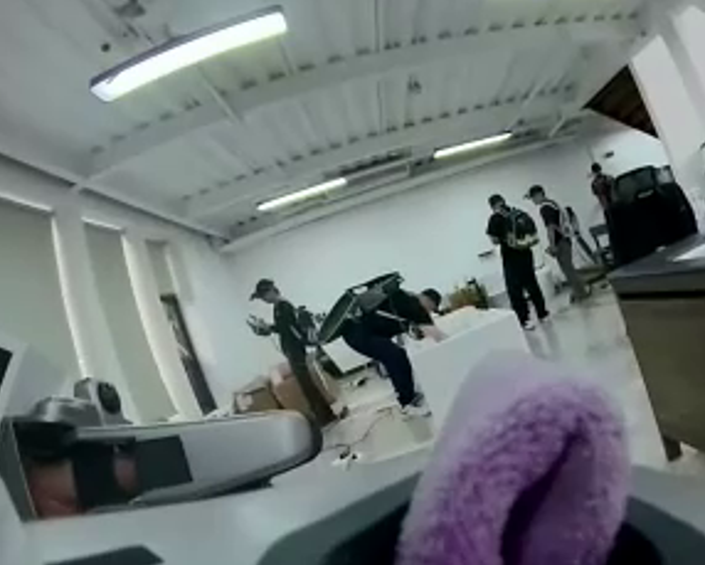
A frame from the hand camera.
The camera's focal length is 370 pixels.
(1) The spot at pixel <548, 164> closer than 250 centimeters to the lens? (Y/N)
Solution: N.
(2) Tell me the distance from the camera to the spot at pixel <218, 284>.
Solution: The spot at pixel <218, 284> appears at a camera distance of 558 centimeters.
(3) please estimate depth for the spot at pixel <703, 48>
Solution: Seen from the camera, the spot at pixel <703, 48> lies at a depth of 215 centimeters.
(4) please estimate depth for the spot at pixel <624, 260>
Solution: From the lens, the spot at pixel <624, 260> is about 172 centimeters away.
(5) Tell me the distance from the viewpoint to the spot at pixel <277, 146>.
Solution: The camera depth at the spot at pixel <277, 146> is 424 centimeters.
